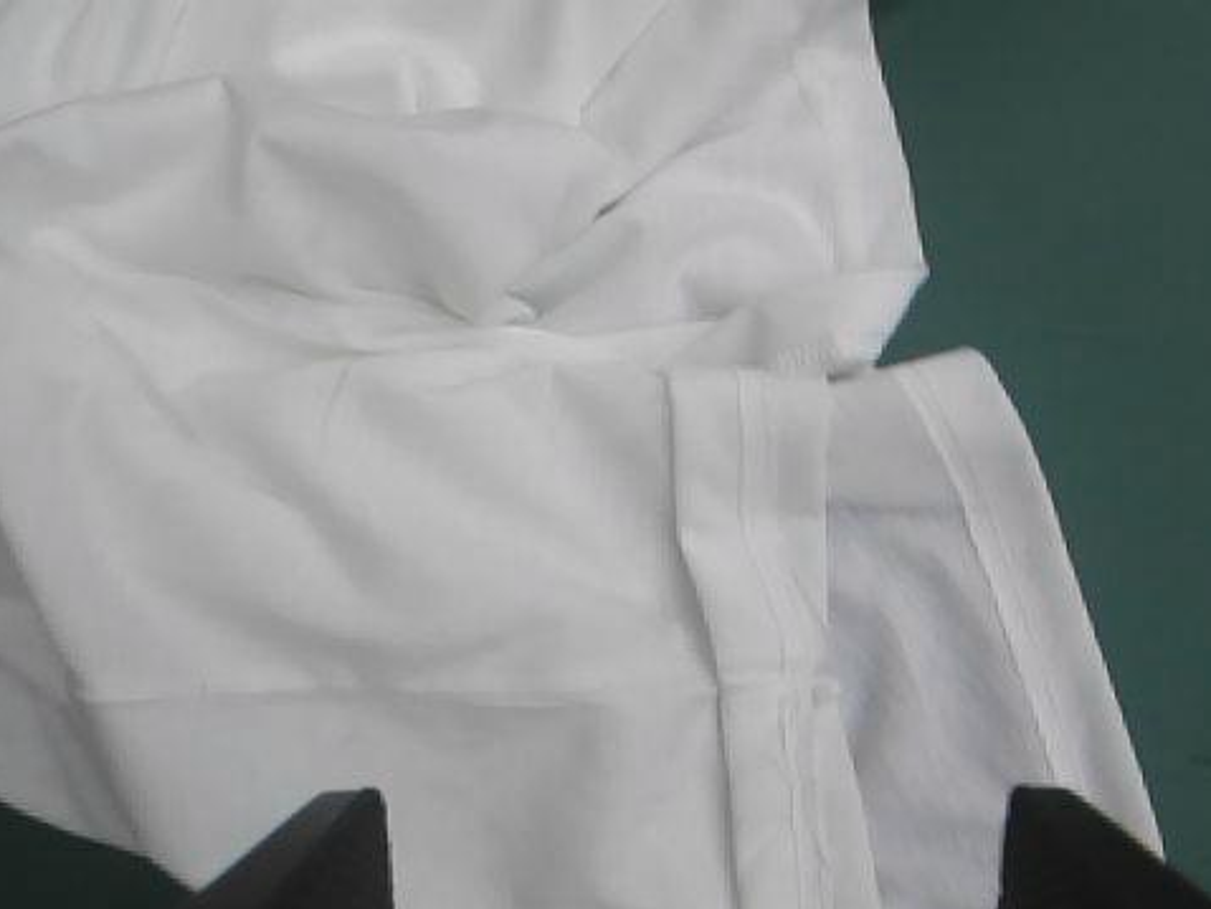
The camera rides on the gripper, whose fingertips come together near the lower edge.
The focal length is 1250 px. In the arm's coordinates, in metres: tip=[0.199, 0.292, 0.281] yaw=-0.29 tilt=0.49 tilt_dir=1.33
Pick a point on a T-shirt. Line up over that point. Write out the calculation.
T-shirt: at (373, 507)
Spot straight below the gripper: (695, 777)
Gap right in the picture ≈ -0.077 m
Gap up in the picture ≈ 0.063 m
Picture right, in the arm's axes = (cos(yaw), sin(yaw)) = (cos(-0.29), sin(-0.29)) = (0.958, -0.286)
Picture up, in the arm's axes = (-sin(yaw), cos(yaw)) = (0.286, 0.958)
Move = gap right × picture right + gap up × picture up = -0.077 × (0.958, -0.286) + 0.063 × (0.286, 0.958) = (-0.056, 0.082) m
New position = tip + move = (0.199, 0.292) + (-0.056, 0.082) = (0.143, 0.374) m
Length of the move = √((-0.056)² + 0.082²) = 0.099 m
Lined up before moving (within 0.02 m)? 0.099 ≥ 0.02, so no
